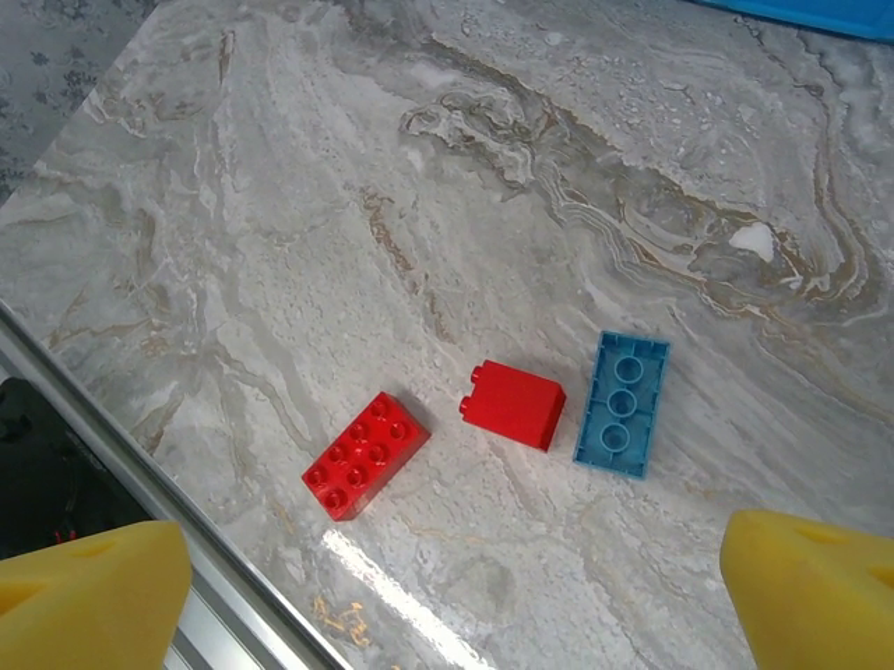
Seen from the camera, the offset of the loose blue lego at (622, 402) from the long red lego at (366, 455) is 12.1 cm right, 3.0 cm up and 2.7 cm back.
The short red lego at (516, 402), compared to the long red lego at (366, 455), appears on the right side in the image.
